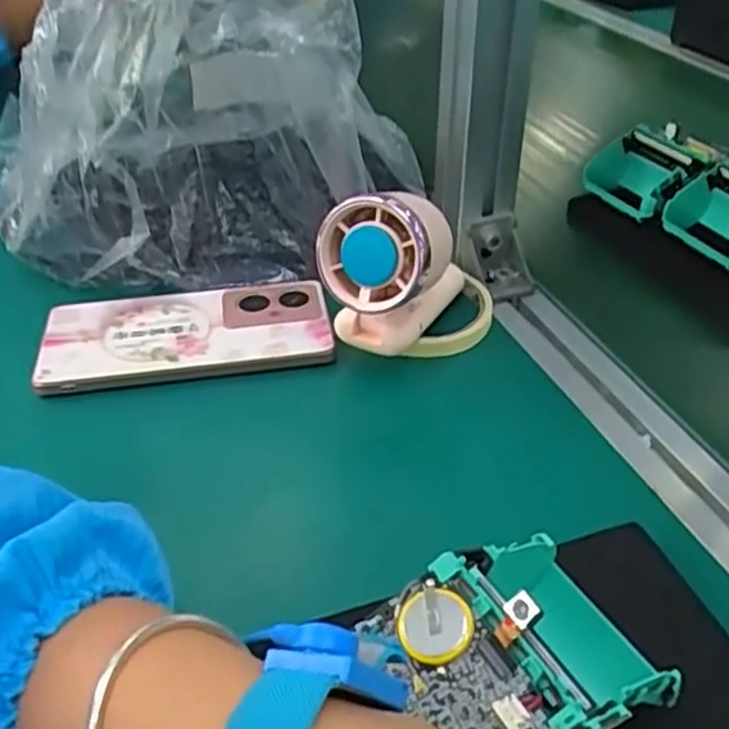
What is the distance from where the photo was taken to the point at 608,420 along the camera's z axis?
413 millimetres

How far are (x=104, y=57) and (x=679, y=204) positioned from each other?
38.7cm

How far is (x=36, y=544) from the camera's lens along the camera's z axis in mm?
221

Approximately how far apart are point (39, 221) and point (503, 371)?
301 millimetres

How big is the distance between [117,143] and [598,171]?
354 mm

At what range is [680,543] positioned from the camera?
43.0 centimetres

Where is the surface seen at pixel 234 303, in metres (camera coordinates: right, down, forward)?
(-0.080, -0.037, 0.472)

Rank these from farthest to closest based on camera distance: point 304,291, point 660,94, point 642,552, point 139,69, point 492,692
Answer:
point 660,94 → point 304,291 → point 139,69 → point 642,552 → point 492,692

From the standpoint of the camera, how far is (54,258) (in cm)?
50.1

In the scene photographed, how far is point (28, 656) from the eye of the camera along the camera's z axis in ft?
0.673

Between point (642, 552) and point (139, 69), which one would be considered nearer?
point (642, 552)

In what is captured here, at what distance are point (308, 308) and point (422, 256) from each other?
0.104 m

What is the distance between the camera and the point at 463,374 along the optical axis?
438 millimetres

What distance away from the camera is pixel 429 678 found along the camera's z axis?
24.0 cm

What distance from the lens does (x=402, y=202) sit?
393 mm

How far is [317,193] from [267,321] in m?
0.084

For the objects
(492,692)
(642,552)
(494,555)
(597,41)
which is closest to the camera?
(492,692)

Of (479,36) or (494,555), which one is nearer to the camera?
(494,555)

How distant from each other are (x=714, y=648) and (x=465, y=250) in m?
0.284

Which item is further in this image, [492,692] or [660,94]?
[660,94]

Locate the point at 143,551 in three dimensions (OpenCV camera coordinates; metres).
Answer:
(-0.074, 0.062, 0.255)

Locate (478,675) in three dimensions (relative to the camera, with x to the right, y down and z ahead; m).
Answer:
(0.035, 0.096, 0.237)

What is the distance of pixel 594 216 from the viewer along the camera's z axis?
1.913 feet
